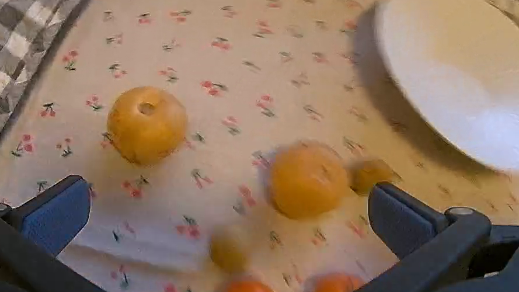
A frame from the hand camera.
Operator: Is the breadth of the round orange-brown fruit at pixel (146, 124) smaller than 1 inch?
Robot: No
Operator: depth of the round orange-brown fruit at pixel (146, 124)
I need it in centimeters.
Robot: 26.4
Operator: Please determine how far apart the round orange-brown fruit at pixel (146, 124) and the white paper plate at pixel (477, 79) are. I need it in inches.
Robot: 12.7
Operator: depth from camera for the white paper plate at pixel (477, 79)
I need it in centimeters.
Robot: 38.3
